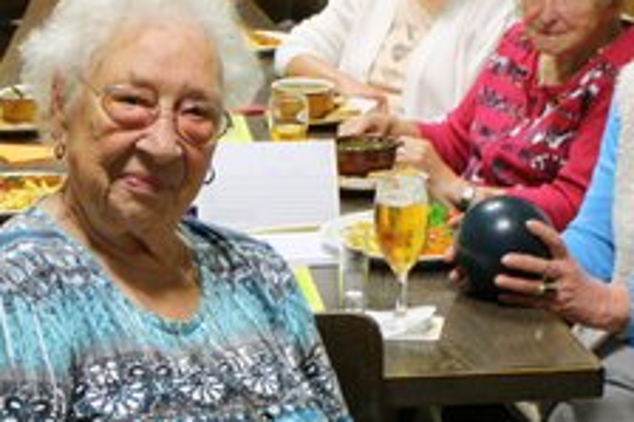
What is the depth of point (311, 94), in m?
3.273
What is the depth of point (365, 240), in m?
2.469
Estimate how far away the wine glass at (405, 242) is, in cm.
211.1
